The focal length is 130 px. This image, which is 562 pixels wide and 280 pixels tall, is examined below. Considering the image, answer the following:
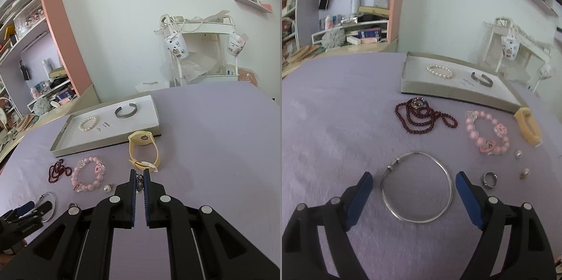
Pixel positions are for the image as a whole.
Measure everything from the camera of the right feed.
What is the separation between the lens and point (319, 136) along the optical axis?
0.13 meters

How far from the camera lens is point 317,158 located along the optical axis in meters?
0.12

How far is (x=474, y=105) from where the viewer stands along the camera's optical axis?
22.2 centimetres

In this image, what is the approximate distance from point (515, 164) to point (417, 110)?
0.17 m

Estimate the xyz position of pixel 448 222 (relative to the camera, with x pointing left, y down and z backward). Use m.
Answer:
(-0.025, 0.076, -0.103)

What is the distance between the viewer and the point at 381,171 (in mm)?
123

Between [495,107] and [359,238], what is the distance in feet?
0.94

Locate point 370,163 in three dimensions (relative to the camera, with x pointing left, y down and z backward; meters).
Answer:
(0.052, 0.024, -0.127)

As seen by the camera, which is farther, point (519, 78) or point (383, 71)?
point (519, 78)

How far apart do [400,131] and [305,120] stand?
0.15 m

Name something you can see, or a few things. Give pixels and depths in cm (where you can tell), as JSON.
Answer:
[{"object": "pearl bracelet", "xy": [439, 71]}, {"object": "silver ring", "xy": [489, 180]}, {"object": "thin silver bangle", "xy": [416, 187]}, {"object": "pink bead bracelet", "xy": [487, 134]}, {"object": "dark red bead necklace", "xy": [424, 118]}, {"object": "grey tray", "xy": [458, 94], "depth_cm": 20.7}]

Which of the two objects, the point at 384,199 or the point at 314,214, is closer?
the point at 314,214

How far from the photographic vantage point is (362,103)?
179 mm

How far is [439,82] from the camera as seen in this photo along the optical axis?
24.9cm

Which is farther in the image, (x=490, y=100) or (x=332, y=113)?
(x=490, y=100)

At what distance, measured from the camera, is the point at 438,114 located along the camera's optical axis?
0.18 m

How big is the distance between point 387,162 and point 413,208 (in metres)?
0.05

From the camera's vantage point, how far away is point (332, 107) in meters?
0.17
